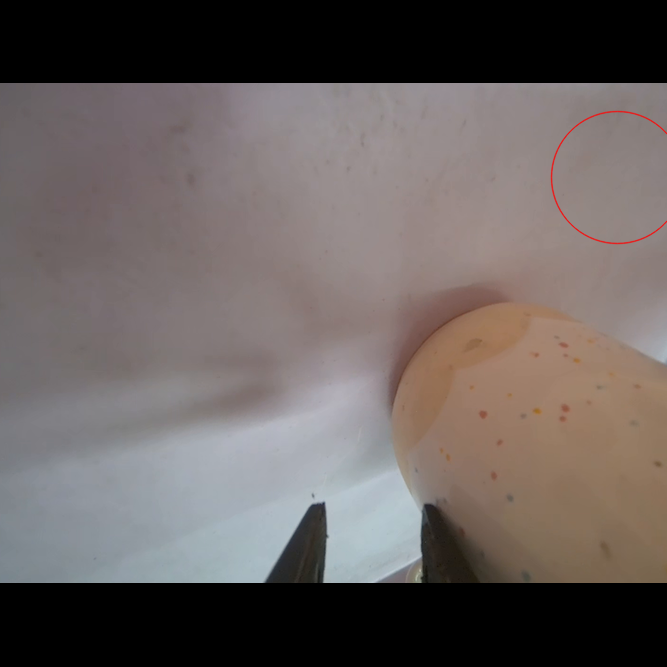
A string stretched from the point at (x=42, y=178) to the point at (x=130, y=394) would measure 5.1 centimetres.
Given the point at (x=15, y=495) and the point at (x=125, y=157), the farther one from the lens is the point at (x=15, y=495).
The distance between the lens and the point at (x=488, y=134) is 8.8 centimetres.
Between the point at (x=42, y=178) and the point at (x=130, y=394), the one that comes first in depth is the point at (x=42, y=178).
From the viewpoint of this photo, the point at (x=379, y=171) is 8.5 centimetres away.
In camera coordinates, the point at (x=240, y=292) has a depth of 9.1 centimetres.
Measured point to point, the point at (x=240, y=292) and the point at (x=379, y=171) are 4.8 centimetres apart.
